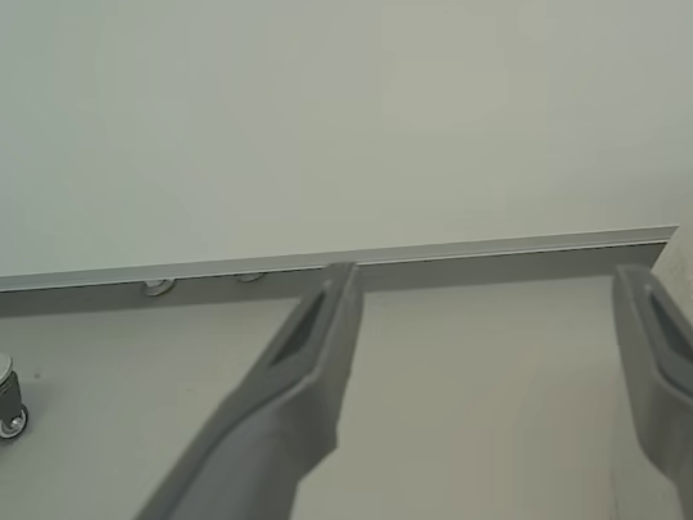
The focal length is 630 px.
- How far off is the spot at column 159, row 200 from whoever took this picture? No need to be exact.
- 64 centimeters from the camera.
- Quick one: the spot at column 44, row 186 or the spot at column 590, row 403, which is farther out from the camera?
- The spot at column 44, row 186, I'd say.
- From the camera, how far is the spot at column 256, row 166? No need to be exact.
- Its depth is about 59 centimeters.
